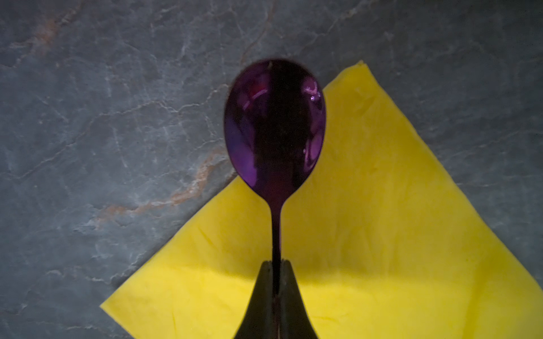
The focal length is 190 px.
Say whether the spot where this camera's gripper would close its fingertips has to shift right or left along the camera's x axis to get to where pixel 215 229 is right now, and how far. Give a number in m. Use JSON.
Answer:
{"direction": "left", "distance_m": 0.032}

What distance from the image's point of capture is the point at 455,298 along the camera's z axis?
99 millimetres

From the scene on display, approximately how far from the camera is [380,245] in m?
0.100

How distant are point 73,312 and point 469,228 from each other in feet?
0.824

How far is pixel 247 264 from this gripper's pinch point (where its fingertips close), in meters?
0.021

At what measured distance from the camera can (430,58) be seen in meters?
0.087

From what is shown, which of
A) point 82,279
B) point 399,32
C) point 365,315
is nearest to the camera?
point 399,32

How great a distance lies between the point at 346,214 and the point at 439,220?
4.4 cm

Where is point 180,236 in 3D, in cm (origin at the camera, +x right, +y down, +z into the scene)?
(-5.4, 4.0, 11.0)

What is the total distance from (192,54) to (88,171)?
0.304ft

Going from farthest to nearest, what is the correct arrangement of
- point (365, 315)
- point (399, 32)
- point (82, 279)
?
point (82, 279) → point (365, 315) → point (399, 32)

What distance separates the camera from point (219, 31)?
0.312ft

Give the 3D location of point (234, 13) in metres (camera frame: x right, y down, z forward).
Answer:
(-0.019, -0.069, 0.093)

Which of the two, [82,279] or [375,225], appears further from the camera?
[82,279]

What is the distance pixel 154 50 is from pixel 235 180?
77 mm

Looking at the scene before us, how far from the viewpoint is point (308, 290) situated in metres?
0.109

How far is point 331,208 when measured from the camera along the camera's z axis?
10.0cm

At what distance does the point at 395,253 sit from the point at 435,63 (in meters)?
0.089

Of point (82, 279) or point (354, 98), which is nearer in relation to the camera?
point (354, 98)

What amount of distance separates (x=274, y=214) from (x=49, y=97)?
14.6 centimetres

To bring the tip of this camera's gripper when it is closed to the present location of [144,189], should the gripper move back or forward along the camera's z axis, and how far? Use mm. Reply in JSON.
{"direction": "forward", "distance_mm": 19}

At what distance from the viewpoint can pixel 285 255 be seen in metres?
0.107

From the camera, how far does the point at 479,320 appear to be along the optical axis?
0.323ft

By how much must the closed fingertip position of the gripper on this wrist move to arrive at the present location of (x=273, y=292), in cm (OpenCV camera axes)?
(0.1, -0.5, -2.3)

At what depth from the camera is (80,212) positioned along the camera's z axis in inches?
4.75

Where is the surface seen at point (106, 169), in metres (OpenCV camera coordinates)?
(-0.101, 0.004, 0.114)
